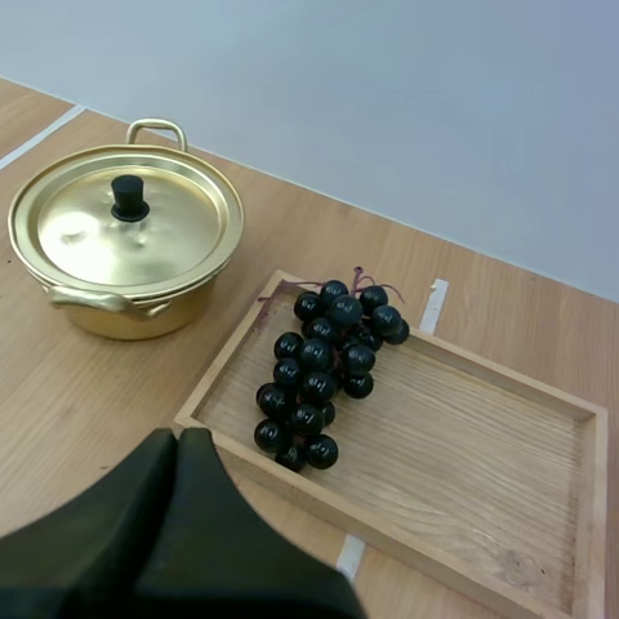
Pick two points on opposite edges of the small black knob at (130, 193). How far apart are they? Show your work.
True size ≈ 3.4 cm
Edges: (130, 174), (130, 222)
Size in the image = 222 - 174 = 48 px
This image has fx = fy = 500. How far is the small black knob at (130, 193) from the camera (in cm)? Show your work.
Depth = focal length × true size / size in the image = 500 × 3.4 / 48 = 35.4 cm
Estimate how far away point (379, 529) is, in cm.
28.8
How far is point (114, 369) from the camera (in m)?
0.371
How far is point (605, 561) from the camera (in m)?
0.309
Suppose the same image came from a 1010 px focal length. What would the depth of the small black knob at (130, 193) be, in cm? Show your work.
Depth = focal length × true size / size in the image = 1010 × 3.4 / 48 = 71.5 cm
